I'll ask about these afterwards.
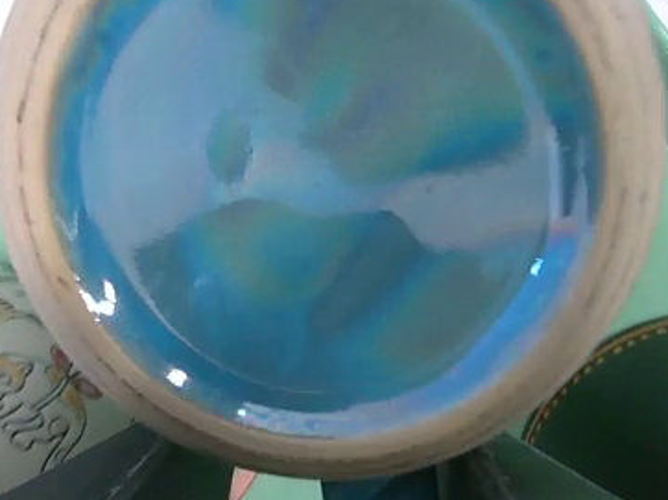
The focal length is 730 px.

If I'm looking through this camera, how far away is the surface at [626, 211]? roughly 8.8 cm
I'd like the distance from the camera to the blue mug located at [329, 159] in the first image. roughly 9.3 cm
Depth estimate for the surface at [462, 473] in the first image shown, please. roughly 9.9 cm
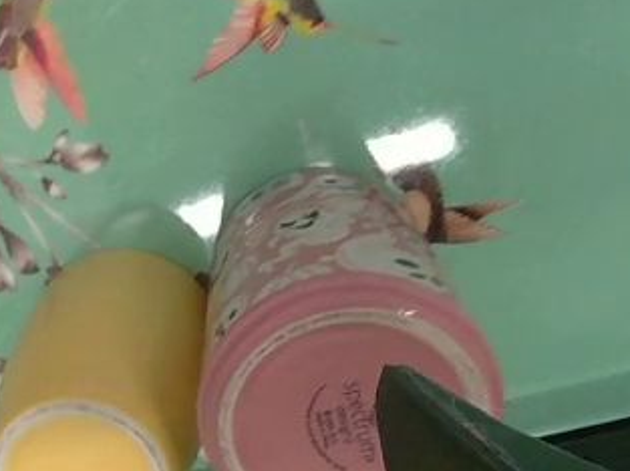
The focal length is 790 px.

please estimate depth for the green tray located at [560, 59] roughly 30.9 cm
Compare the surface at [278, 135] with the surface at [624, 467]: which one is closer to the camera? the surface at [278, 135]
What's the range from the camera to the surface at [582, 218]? roughly 32.9 cm
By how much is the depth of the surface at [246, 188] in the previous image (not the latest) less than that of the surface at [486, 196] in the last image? 23.0 cm
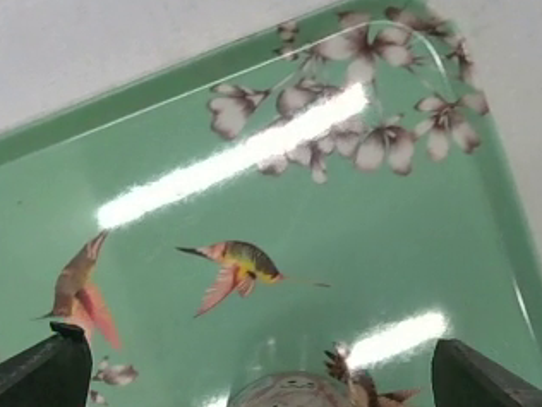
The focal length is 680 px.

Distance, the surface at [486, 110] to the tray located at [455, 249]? roughly 7.5 cm
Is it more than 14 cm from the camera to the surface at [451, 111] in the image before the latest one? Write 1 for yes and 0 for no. 1
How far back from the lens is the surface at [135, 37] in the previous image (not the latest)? roughly 29.4 cm
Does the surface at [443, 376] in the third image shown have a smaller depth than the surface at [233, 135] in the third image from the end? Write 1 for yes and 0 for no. 0
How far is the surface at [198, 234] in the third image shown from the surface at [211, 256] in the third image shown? roughly 1.4 cm
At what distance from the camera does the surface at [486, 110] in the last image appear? roughly 36.1 cm
